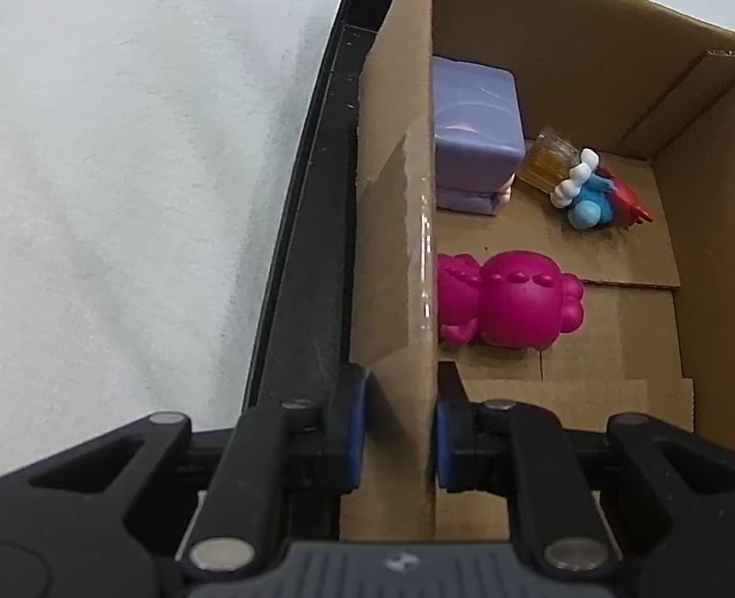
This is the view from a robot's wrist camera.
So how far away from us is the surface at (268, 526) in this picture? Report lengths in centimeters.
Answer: 6.8 cm
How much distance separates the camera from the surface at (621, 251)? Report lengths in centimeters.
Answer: 25.1 cm
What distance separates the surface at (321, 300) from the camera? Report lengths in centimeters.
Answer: 22.4 cm
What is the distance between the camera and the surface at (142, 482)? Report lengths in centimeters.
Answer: 7.5 cm
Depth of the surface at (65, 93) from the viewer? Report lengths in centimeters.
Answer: 23.4 cm
